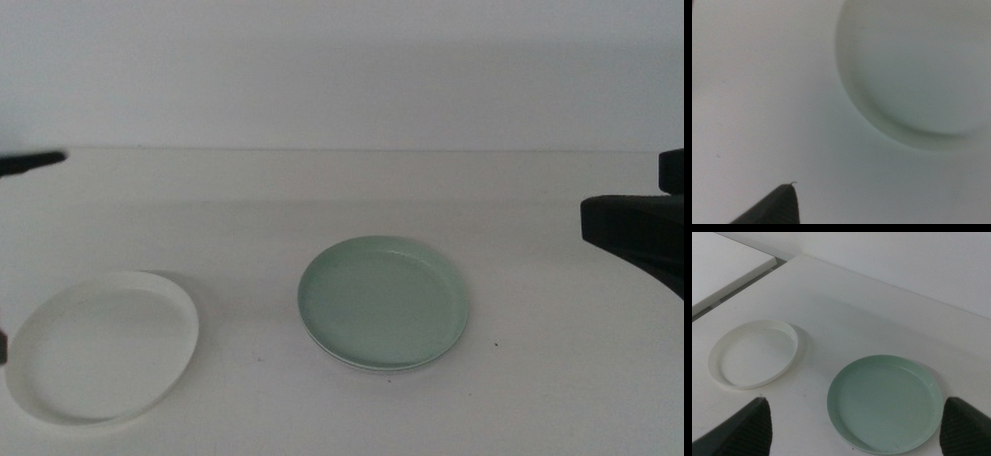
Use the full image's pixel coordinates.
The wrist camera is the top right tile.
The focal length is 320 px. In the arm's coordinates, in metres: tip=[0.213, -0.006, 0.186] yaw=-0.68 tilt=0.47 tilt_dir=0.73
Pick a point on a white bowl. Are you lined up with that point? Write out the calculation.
White bowl: at (940, 64)
Where the gripper would land: (878, 175)
Gap right in the image ≈ 0.061 m
Gap up in the image ≈ 0.101 m
Image right, in the arm's axes = (cos(yaw), sin(yaw)) = (cos(-0.68), sin(-0.68)) = (0.778, -0.629)
Image up, in the arm's axes = (-sin(yaw), cos(yaw)) = (0.629, 0.778)
Move = gap right × image right + gap up × image up = 0.061 × (0.778, -0.629) + 0.101 × (0.629, 0.778) = (0.111, 0.040) m
Goal = tip + move = (0.213, -0.006) + (0.111, 0.040) = (0.324, 0.034) m
Length of the move = √(0.111² + 0.040²) = 0.118 m
Lined up (within 0.02 m)? 0.118 ≥ 0.02, so no
